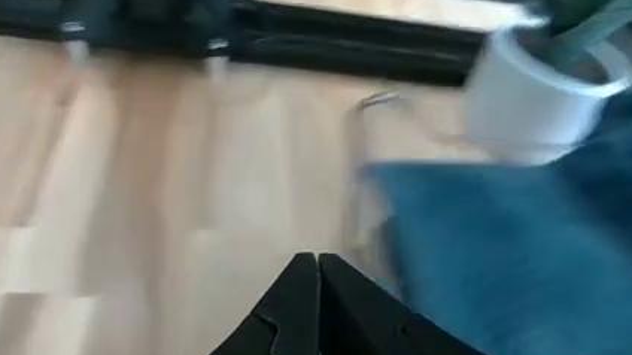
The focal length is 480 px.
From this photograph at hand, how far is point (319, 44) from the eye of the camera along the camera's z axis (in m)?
0.424

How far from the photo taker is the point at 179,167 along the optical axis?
310 millimetres

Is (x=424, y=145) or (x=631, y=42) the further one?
(x=631, y=42)

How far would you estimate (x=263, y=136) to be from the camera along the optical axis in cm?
34.7

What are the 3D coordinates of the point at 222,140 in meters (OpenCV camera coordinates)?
(-0.066, -0.026, 0.336)

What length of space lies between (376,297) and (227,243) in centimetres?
20.7

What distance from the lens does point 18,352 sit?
0.210 metres

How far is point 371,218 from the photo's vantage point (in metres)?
0.316

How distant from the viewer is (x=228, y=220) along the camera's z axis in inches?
11.41

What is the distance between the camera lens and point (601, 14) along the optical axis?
0.322 metres

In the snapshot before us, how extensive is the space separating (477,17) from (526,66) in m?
0.219

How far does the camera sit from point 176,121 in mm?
340

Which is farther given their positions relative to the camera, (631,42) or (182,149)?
(631,42)

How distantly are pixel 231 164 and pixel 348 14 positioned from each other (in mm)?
215

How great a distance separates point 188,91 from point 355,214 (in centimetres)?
16.0

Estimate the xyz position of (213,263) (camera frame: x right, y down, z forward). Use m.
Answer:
(-0.058, 0.048, 0.267)

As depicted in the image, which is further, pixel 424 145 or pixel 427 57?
pixel 427 57

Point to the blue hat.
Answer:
[567, 263]
